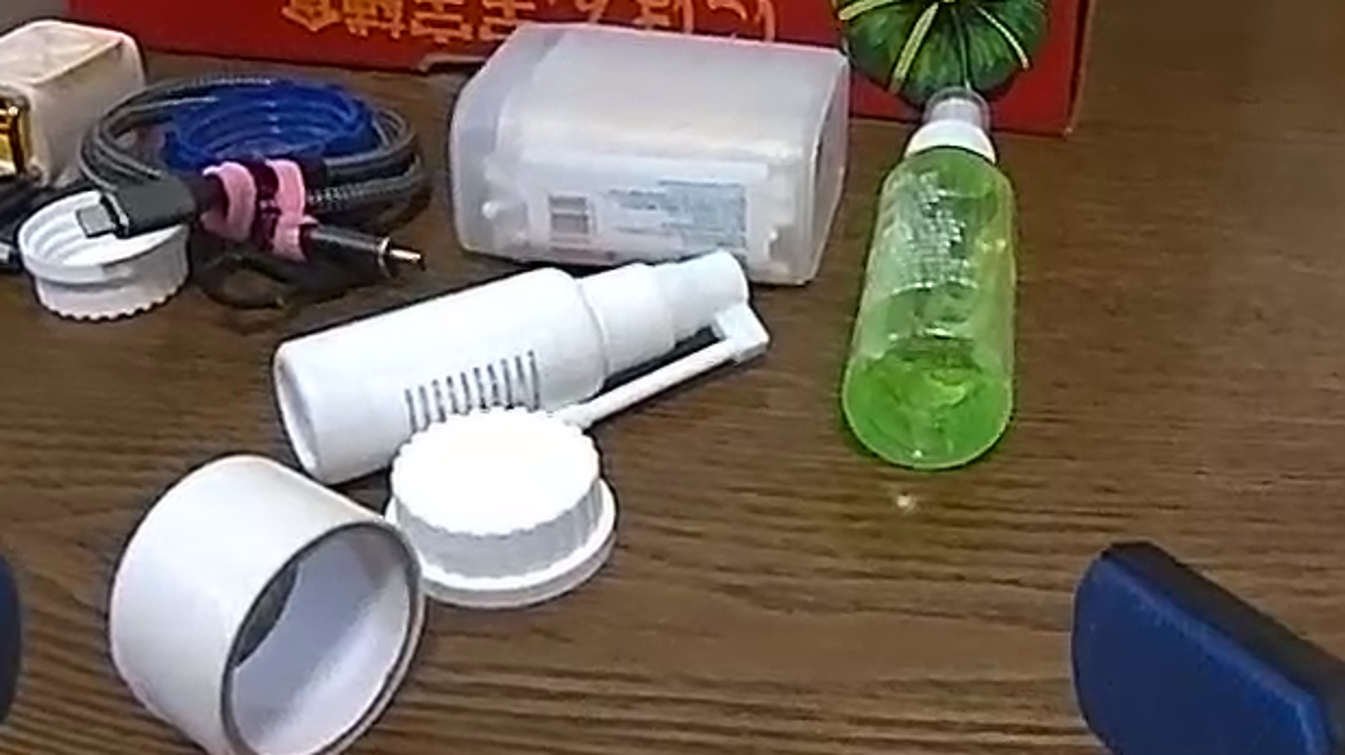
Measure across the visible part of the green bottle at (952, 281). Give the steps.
Physical size ~ 3.0 cm
Edge pixels: (867, 279), (1015, 283)
Size in the image = sqrt((1015 - 867)**2 + (283 - 279)**2) = 148 px
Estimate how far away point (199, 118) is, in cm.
42.6
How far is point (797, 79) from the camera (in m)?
0.38
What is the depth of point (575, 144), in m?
0.36
